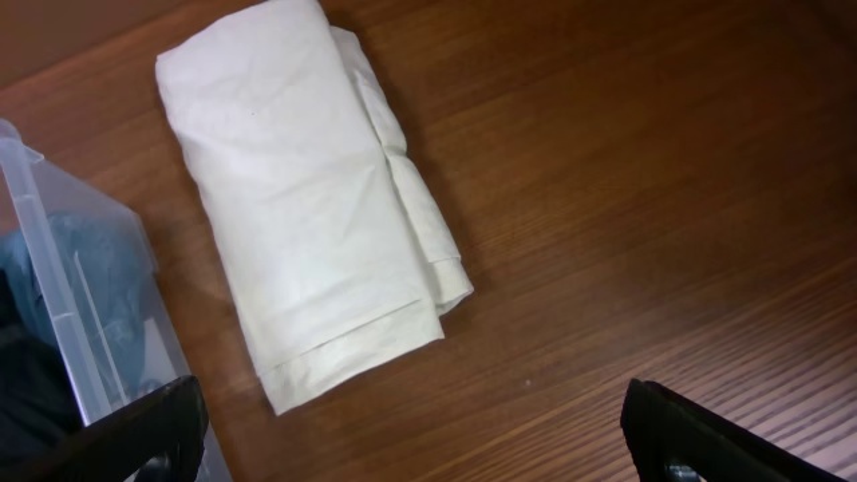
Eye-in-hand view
How far must I translate sideways so my jaws align with the container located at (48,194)? Reply in plain English.
To line the gripper up with the container, it needs to move 23.7 cm to the left.
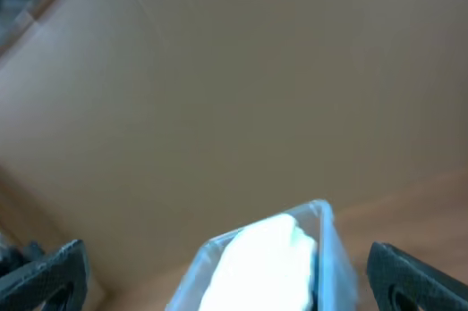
How far must I translate sideways so my jaws align with the container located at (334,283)? Reply in plain English.
To line the gripper up with the container, it needs to move 11.6 cm to the right.
